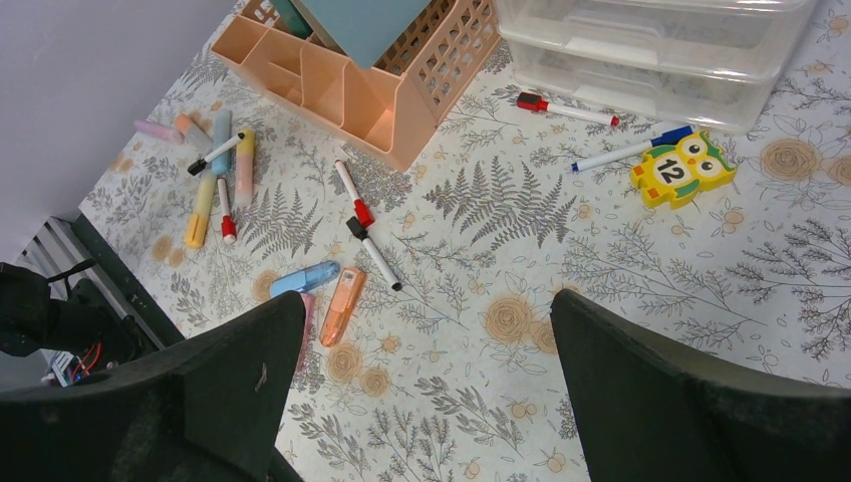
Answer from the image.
To be in the horizontal centre of the wrist-camera image, the blue-capped marker at pixel 671,136 would need to be nudged to the left.
In this photo, the way the red-capped marker at pixel 530,100 must go, left or right, to reach the blue-capped marker at pixel 671,136 is right.
